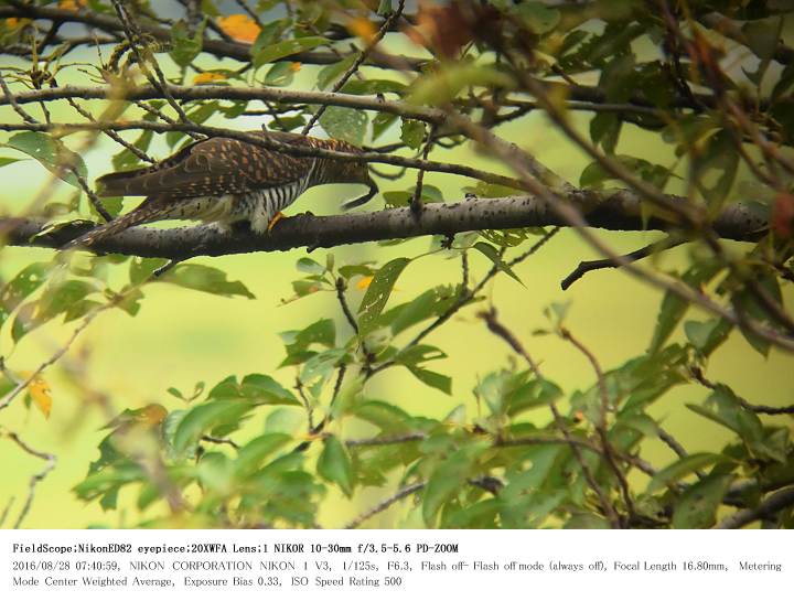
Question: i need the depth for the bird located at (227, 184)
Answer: I'd say 141.0 centimeters.

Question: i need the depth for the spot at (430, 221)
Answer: I'd say 111.2 centimeters.

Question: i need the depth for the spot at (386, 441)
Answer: I'd say 99.6 centimeters.

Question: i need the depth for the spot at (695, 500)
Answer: I'd say 95.0 centimeters.

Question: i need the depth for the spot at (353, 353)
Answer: I'd say 108.9 centimeters.

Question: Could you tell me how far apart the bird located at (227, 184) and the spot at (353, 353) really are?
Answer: approx 38.3 centimeters

